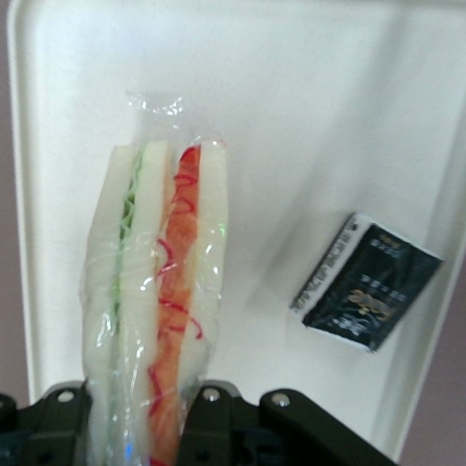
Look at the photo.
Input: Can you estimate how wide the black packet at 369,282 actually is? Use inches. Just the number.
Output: 2.2
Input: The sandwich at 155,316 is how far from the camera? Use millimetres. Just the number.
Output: 127
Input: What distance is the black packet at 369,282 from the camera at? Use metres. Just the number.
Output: 0.226
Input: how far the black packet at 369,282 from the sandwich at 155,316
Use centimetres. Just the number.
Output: 15.2
